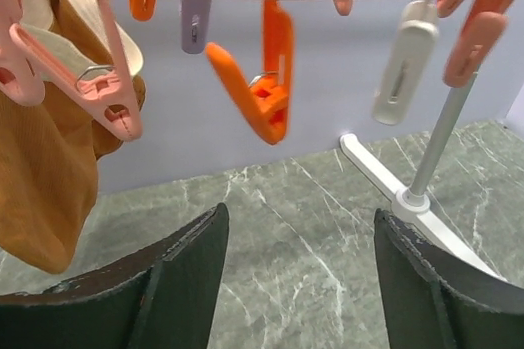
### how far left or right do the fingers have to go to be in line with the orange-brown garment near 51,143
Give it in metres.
left 0.180

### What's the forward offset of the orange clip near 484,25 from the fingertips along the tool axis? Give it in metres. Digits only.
0.097

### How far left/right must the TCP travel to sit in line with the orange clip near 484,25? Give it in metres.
right 0.088

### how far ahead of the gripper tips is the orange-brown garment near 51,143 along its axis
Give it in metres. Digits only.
0.103

